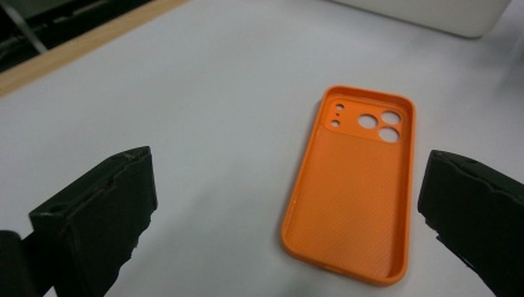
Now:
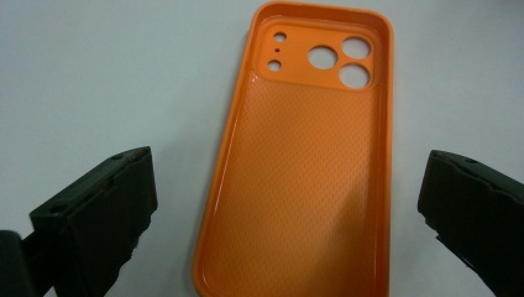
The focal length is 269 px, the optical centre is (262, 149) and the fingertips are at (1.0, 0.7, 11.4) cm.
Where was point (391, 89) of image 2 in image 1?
[413, 143]
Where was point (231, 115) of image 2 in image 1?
[308, 151]
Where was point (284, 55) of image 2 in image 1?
[342, 117]
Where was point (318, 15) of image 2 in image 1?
[365, 95]
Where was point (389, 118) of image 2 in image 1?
[412, 160]
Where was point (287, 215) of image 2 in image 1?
[338, 213]
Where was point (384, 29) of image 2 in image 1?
[410, 107]
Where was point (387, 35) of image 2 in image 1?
[411, 111]
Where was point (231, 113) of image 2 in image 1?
[308, 149]
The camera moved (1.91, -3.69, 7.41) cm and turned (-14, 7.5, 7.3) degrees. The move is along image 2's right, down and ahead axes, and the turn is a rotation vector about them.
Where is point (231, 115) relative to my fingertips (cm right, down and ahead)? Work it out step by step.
In image 1: (308, 151)
Lens distortion: small
Corrected for the turn = (308, 151) rotated by (14, -7.5, -7.3) degrees = (269, 81)
Disparity in x = 269 - 231 = 38 px
Pixels from centre = 269 - 262 = 7 px
Depth = (focal length × move right - pixels from centre × move ahead) / disparity = (269 × 1.91 - 7 × 7.41) / 38 = (513.79 - 51.87) / 38 = 461.92 / 38 = 12.2 cm
Right of the camera = (x - centre x) × depth / focal length = (231 - 262) × 12.2 / 269 = -1.4 cm
Down from the camera = (y - centre y) × depth / focal length = (115 - 149) × 12.2 / 269 = -1.5 cm
Offset = (right, down, depth) - fingertips = (-1.4, -1.5, 12.2) - (1.0, 0.7, 11.4) = (-2.4, -2.2, 0.8) cm
Would the fingertips close on that exact spot? no
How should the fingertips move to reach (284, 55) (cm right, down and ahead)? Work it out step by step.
In image 1: (342, 117)
Lens distortion: small
Corrected for the turn = (342, 117) rotated by (14, -7.5, -7.3) degrees = (300, 41)
Disparity in x = 300 - 284 = 16 px
Pixels from centre = 300 - 262 = 38 px
Depth = (focal length × move right - pixels from centre × move ahead) / disparity = (269 × 1.91 - 38 × 7.41) / 16 = (513.79 - 281.58) / 16 = 232.21 / 16 = 14.5 cm
Right of the camera = (x - centre x) × depth / focal length = (284 - 262) × 14.5 / 269 = 1.2 cm
Down from the camera = (y - centre y) × depth / focal length = (55 - 149) × 14.5 / 269 = -5.1 cm
Offset = (right, down, depth) - fingertips = (1.2, -5.1, 14.5) - (1.0, 0.7, 11.4) = (0.2, -5.8, 3.1) cm
Would the fingertips close on that exact spot? no
